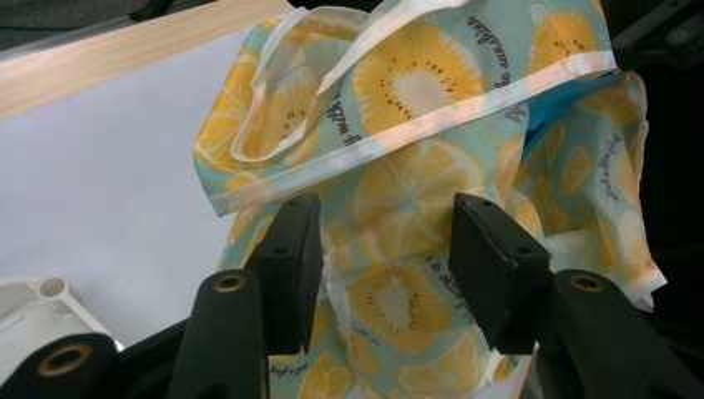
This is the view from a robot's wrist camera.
Question: Of the spot at pixel (x=9, y=187) and the spot at pixel (x=151, y=54), which has the smaller depth?
A: the spot at pixel (x=151, y=54)
B: the spot at pixel (x=9, y=187)
Answer: B

Question: Any idea how far the spot at pixel (x=128, y=167) is from the spot at pixel (x=83, y=77)?
A: 0.21 m
B: 0.12 m
Answer: B

Question: The spot at pixel (x=52, y=140) and the spot at pixel (x=34, y=236): distance?
A: 0.06 m
B: 0.09 m
Answer: B

